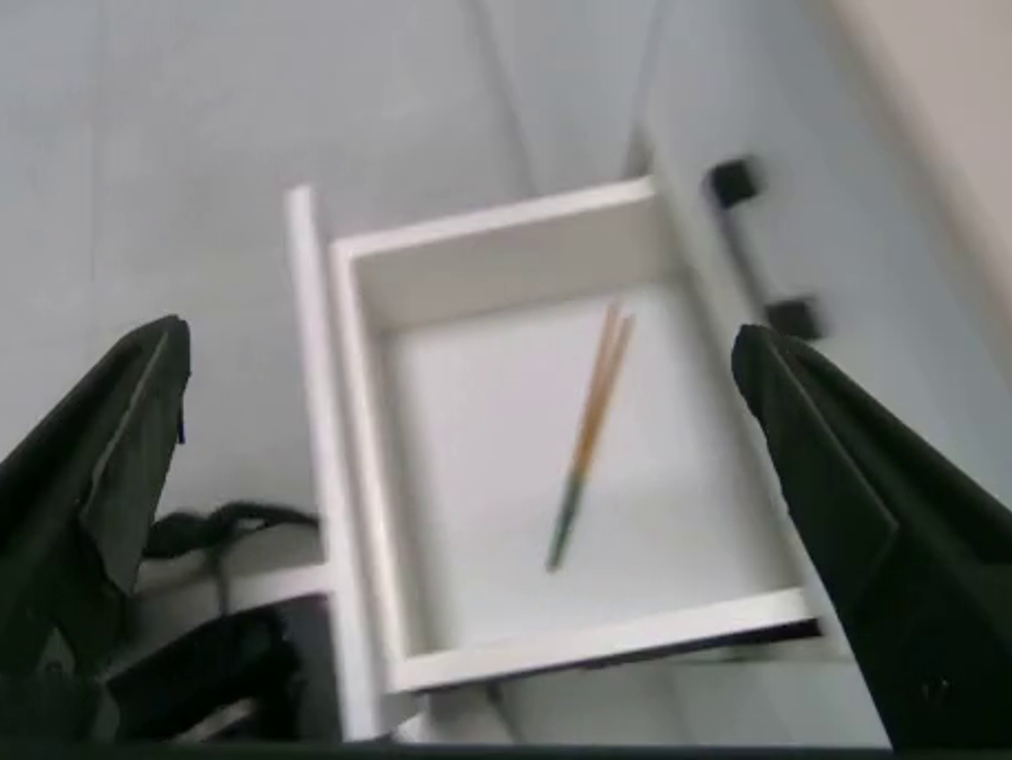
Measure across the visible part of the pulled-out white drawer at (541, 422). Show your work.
Actual size: about 31.9 cm
Opposite edges: (506, 205), (581, 661)
Size in the image = sqrt((581 - 506)^2 + (661 - 205)^2) = 462 px
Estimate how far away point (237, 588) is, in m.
0.759
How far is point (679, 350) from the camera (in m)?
0.606
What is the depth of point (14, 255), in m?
1.253
